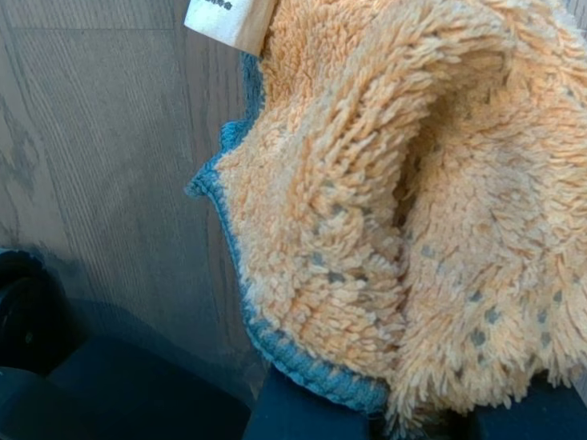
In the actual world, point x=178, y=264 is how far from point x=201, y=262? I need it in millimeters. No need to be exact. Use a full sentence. The vector from point x=178, y=264 to point x=201, y=262 has a length of 22 millimeters.
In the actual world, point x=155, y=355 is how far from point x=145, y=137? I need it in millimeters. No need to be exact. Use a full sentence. The vector from point x=155, y=355 to point x=145, y=137 has a length of 224 millimeters.
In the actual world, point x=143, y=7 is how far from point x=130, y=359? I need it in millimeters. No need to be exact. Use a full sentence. The vector from point x=143, y=7 to point x=130, y=359 has a length of 308 millimeters.
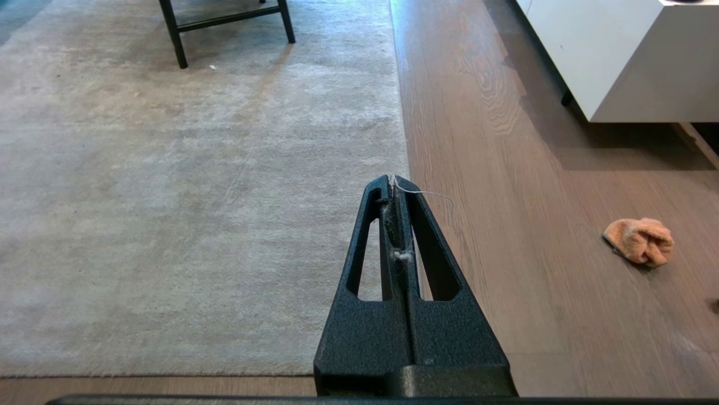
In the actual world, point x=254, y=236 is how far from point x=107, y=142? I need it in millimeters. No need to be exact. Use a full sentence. The vector from point x=254, y=236 to point x=107, y=142 has a length of 566 millimeters.
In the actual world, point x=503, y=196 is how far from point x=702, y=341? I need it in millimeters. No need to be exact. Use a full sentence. The vector from point x=503, y=196 to point x=702, y=341 has a length of 479 millimeters.
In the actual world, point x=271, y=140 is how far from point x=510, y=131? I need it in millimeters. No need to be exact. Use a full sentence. The vector from point x=271, y=140 to point x=510, y=131 has a length of 704 millimeters.
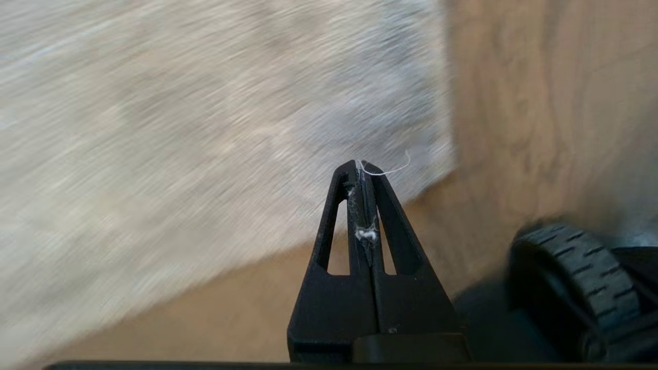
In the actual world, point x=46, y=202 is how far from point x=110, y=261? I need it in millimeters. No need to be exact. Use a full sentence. The vector from point x=46, y=202 to point x=110, y=261 has a length of 77 millimeters.
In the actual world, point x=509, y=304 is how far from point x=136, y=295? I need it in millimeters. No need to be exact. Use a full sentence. The vector from point x=509, y=304 to point x=136, y=295 has a length of 516 millimeters.
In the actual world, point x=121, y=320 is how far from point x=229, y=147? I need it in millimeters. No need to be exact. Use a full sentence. The vector from point x=121, y=320 to point x=229, y=147 has a length of 254 millimeters.
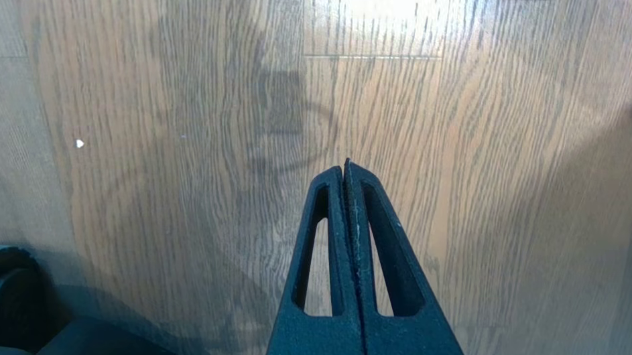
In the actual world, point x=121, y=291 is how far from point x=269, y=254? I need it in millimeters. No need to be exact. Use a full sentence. The vector from point x=121, y=291 to point x=269, y=254 has a length of 180 millimeters.
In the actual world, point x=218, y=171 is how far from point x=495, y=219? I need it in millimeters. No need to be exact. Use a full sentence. The vector from point x=218, y=171 to point x=495, y=219 has a length of 294 millimeters.
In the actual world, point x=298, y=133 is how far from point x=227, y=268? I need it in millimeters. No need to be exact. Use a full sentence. The vector from point x=298, y=133 to point x=227, y=268 has a length of 175 millimeters.
